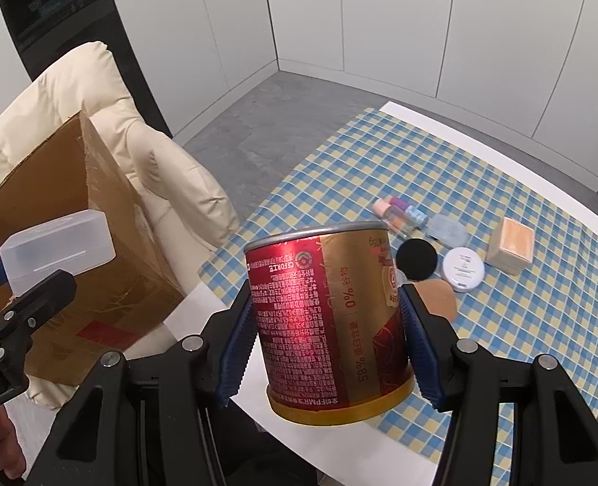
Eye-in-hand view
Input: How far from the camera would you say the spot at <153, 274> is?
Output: It's 325 mm away.
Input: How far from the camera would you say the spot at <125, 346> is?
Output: It's 427 mm away.
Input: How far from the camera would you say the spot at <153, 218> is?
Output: It's 493 mm away.
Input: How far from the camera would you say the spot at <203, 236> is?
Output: It's 445 mm away.
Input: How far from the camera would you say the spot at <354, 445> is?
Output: It's 257 mm away.
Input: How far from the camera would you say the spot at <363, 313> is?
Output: It's 90 mm away.
